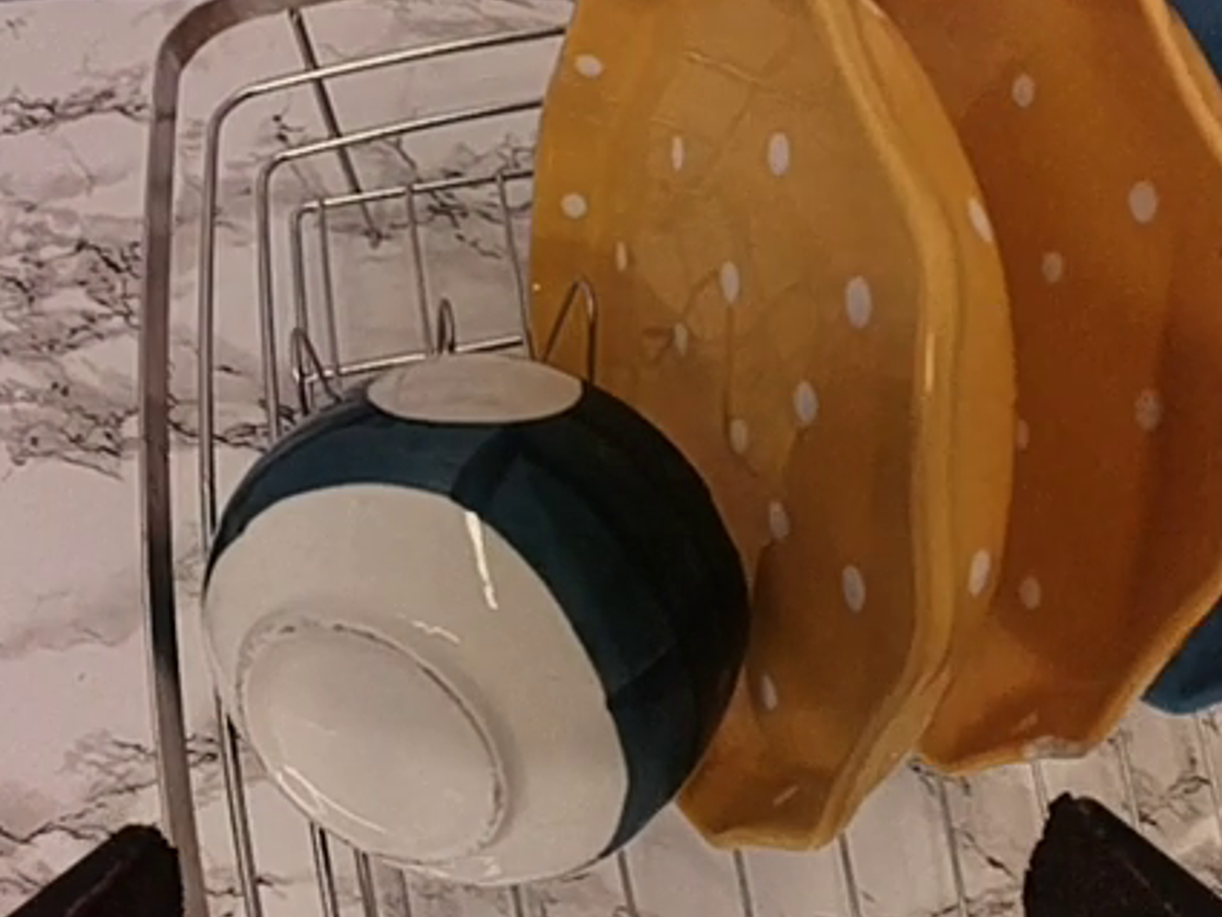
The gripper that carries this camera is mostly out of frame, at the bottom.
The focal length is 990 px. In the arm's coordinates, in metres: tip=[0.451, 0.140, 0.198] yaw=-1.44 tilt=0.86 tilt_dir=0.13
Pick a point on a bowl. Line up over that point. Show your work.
Bowl: at (475, 590)
Where the gripper would land: (596, 848)
Offset right in the picture ≈ -0.018 m
Offset up in the picture ≈ 0.044 m
Picture right, in the arm's axes = (cos(yaw), sin(yaw)) = (cos(-1.44), sin(-1.44)) = (0.130, -0.991)
Picture up, in the arm's axes = (-sin(yaw), cos(yaw)) = (0.991, 0.130)
Move = offset right * picture right + offset up * picture up = -0.018 * (0.130, -0.991) + 0.044 * (0.991, 0.130) = (0.041, 0.024) m
New position = tip + move = (0.451, 0.140) + (0.041, 0.024) = (0.492, 0.164) m
Distance to move = sqrt(0.041^2 + 0.024^2) = 0.048 m
Lined up already (within 0.02 m)? 0.048 >= 0.02, so no
